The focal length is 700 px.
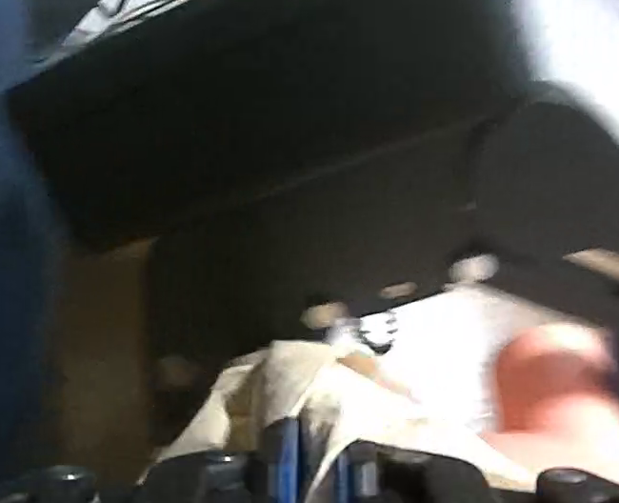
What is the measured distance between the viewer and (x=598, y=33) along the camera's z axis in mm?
1964

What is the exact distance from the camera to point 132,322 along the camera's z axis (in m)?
0.322

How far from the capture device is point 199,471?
9.5cm

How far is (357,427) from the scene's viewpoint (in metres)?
0.121

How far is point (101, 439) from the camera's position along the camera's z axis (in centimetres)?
29.0

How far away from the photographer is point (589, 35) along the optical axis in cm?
194.4

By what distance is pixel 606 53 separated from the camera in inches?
75.69
